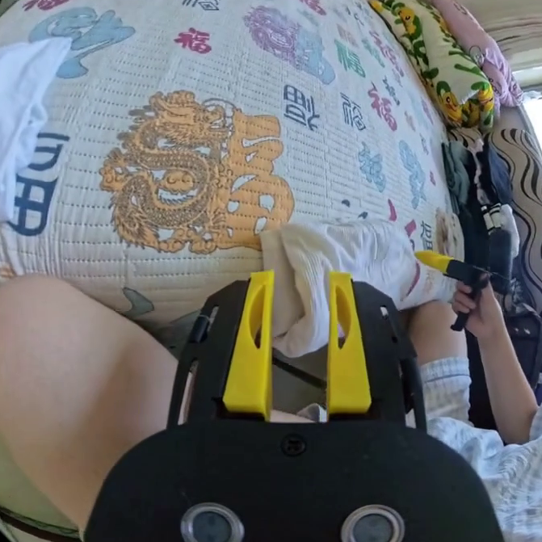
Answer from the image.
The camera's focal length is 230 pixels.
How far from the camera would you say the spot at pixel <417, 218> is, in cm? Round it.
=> about 39 centimetres
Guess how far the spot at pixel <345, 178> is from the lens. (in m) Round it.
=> about 0.27 metres
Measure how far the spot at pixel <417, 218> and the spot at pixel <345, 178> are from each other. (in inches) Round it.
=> about 9 inches
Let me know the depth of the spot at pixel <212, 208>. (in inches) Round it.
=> about 7 inches
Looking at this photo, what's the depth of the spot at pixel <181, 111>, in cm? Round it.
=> about 16 centimetres
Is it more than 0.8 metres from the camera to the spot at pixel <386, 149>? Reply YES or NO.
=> NO
